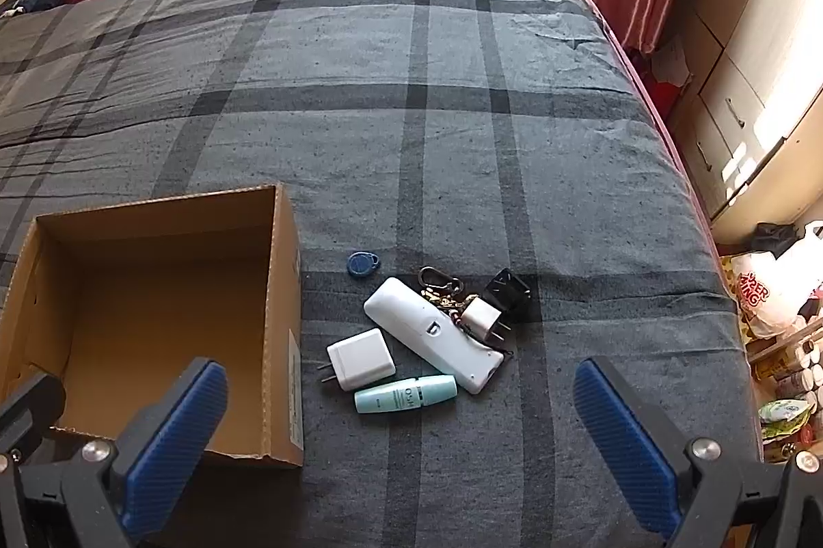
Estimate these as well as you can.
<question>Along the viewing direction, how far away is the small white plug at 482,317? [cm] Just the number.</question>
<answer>37.8</answer>
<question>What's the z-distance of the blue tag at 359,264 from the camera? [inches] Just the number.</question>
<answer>16.6</answer>
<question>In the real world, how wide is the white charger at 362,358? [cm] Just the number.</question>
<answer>5.2</answer>
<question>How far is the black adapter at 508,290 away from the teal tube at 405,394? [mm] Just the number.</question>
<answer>135</answer>
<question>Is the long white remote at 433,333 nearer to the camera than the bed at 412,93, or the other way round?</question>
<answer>long white remote</answer>
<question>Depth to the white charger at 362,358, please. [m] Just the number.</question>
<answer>0.356</answer>
